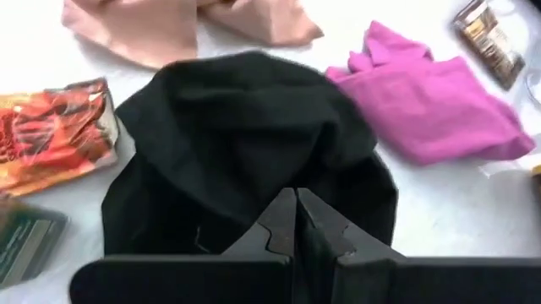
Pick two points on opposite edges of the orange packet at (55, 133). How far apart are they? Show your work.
Real span ≈ 6.7 cm
Endpoints: (48, 89), (63, 181)
Span in the image = √((63 - 48)² + (181 - 89)²) = 93 px
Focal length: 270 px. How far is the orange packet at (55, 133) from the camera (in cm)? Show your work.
Distance from the camera = focal length · real span / span in the image = 270 · 6.7 / 93 = 19.5 cm
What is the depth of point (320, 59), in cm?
29.3
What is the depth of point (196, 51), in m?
0.248
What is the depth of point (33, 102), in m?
0.187
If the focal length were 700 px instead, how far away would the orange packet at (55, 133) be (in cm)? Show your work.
Distance from the camera = focal length · real span / span in the image = 700 · 6.7 / 93 = 50.4 cm
